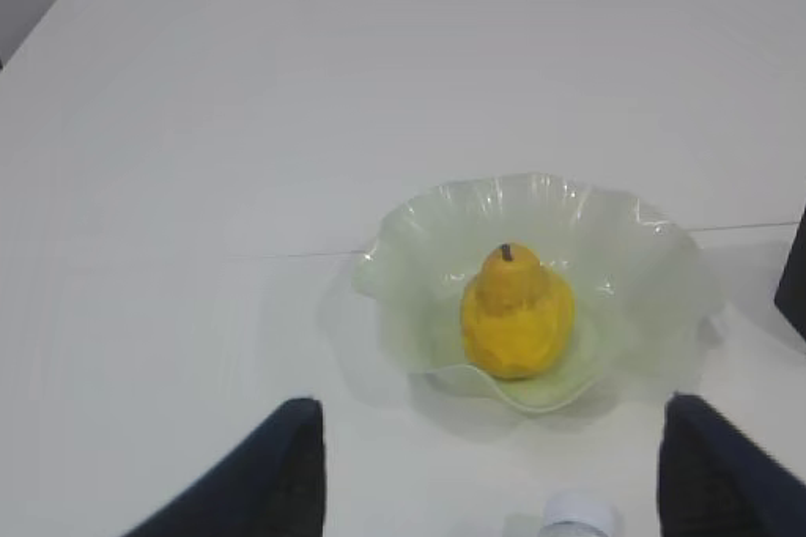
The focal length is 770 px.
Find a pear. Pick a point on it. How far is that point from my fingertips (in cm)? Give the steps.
Where the fingertips would meet: at (492, 451), depth: about 12.0 cm
Pear: at (517, 315), depth: about 43.0 cm
Ahead = object depth - fingertip depth = 43.0 - 12.0 = 31.0 cm
Right of the fingertips: about 1.9 cm
Down from the fingertips: about 0.6 cm
Total distance = sqrt(ahead^2 + right^2 + down^2) = sqrt(31.0^2 + 1.9^2 + 0.6^2) = 31.1 cm
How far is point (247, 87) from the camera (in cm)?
77.8
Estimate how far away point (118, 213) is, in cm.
59.5
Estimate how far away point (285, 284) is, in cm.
53.4
